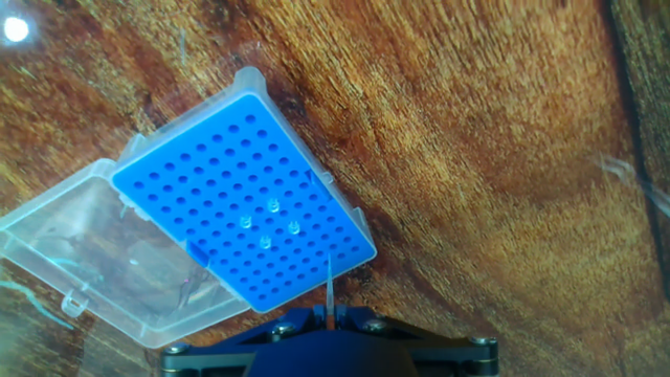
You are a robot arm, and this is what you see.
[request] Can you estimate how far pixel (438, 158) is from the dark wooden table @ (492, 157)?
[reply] 34 millimetres
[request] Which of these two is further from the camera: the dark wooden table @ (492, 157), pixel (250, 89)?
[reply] The dark wooden table @ (492, 157)
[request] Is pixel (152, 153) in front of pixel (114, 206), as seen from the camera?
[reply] Yep
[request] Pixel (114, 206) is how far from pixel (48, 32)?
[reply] 95 millimetres
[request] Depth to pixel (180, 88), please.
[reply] 234 millimetres
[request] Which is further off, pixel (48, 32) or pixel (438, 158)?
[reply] Pixel (438, 158)
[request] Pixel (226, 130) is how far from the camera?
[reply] 212 millimetres
